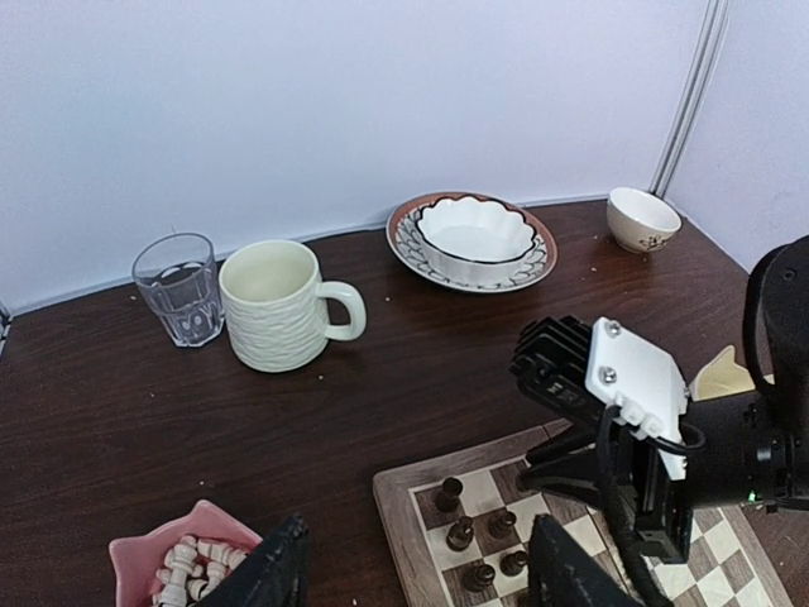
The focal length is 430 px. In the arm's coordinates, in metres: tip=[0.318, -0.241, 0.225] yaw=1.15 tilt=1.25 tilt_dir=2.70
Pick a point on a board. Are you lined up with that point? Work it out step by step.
Board: pixel (728, 572)
Where the gripper would land if lowered straight down: below the picture
Error right in the picture ≈ 0.263 m
Error up in the picture ≈ 0.004 m
Picture right, in the arm's axes = (cos(yaw), sin(yaw)) = (cos(1.15), sin(1.15)) = (0.408, 0.913)
Picture up, in the arm's axes = (-sin(yaw), cos(yaw)) = (-0.913, 0.408)
Move = error right · picture right + error up · picture up = 0.263 · (0.408, 0.913) + 0.004 · (-0.913, 0.408) = (0.104, 0.242) m
Target = tip + move = (0.318, -0.241) + (0.104, 0.242) = (0.422, 0.001) m
Distance to move = √(0.104² + 0.242²) = 0.263 m
Lined up (within 0.02 m)? 0.263 ≥ 0.02, so no
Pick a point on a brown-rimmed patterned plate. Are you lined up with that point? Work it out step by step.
Brown-rimmed patterned plate: pixel (402, 234)
Where the gripper would land if lowered straight down: below the picture
Error right in the picture ≈ -0.010 m
Error up in the picture ≈ 0.400 m
Picture right, in the arm's axes = (cos(yaw), sin(yaw)) = (cos(1.15), sin(1.15)) = (0.408, 0.913)
Picture up, in the arm's axes = (-sin(yaw), cos(yaw)) = (-0.913, 0.408)
Move = error right · picture right + error up · picture up = -0.010 · (0.408, 0.913) + 0.400 · (-0.913, 0.408) = (-0.369, 0.154) m
Target = tip + move = (0.318, -0.241) + (-0.369, 0.154) = (-0.051, -0.087) m
Distance to move = √((-0.369)² + 0.154²) = 0.400 m
Lined up (within 0.02 m)? 0.400 ≥ 0.02, so no
